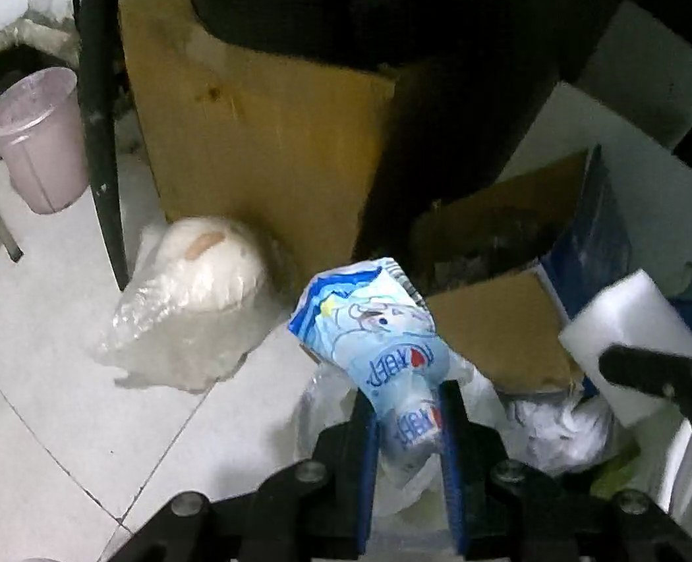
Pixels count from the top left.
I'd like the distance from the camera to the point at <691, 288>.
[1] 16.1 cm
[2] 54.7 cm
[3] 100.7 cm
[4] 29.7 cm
2

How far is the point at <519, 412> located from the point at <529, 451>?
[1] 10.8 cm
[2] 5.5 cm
2

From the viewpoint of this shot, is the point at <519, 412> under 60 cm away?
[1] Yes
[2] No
1

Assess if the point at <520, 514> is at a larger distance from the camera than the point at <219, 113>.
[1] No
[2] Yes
1

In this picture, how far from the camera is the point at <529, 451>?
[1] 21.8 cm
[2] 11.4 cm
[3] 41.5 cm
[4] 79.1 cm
3

